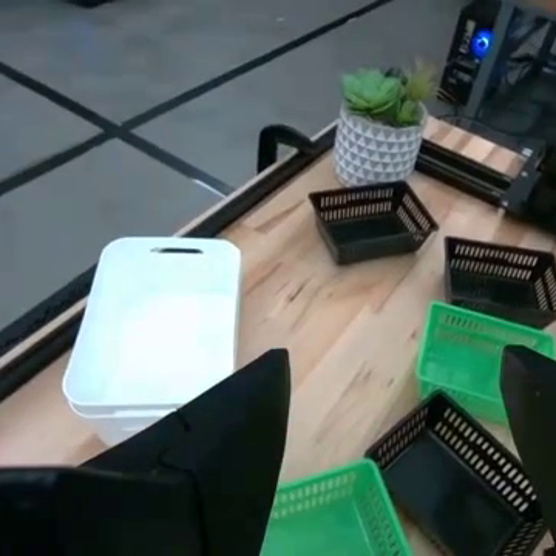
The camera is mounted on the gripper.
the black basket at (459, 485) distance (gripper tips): 0.449 meters
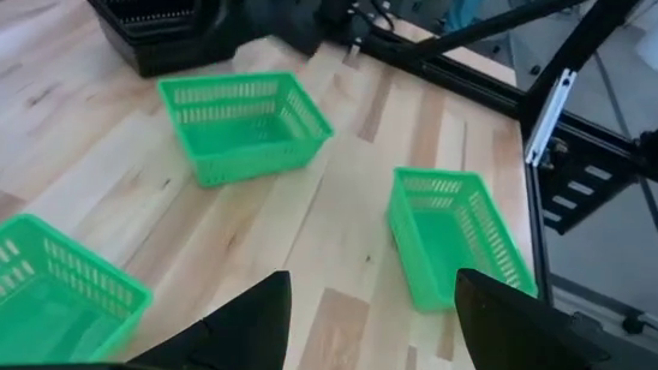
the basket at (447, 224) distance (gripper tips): 0.373 meters
